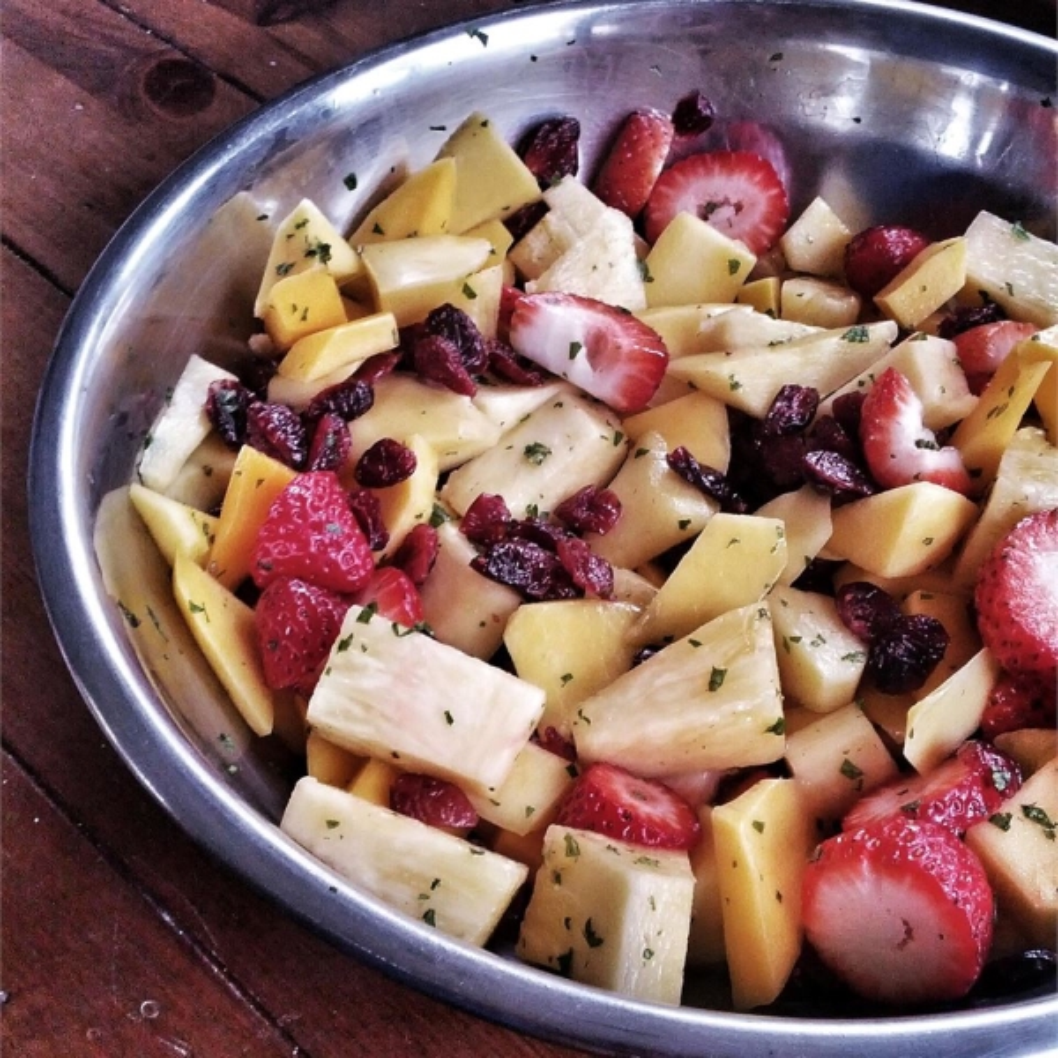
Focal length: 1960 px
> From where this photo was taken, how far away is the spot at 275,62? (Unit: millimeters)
423
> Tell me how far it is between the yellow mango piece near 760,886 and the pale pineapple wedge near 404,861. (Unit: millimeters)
56
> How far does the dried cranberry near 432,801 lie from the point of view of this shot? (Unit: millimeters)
321
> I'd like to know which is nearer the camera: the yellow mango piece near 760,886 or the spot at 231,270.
yellow mango piece near 760,886
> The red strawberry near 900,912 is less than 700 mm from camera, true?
Yes.
